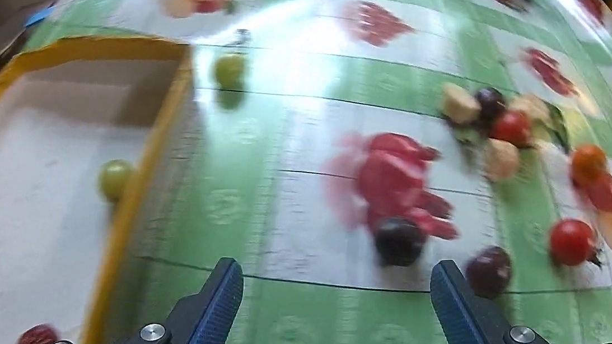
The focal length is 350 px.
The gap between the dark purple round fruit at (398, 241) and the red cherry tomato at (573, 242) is 0.095 m.
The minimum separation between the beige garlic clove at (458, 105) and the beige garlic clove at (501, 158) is 0.029 m.
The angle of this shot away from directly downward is 36 deg.
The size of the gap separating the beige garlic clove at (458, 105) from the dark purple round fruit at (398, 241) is 0.108 m.
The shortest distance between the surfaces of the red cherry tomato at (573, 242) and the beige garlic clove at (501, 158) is 0.046 m.
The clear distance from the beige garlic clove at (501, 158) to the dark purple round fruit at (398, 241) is 0.080 m.
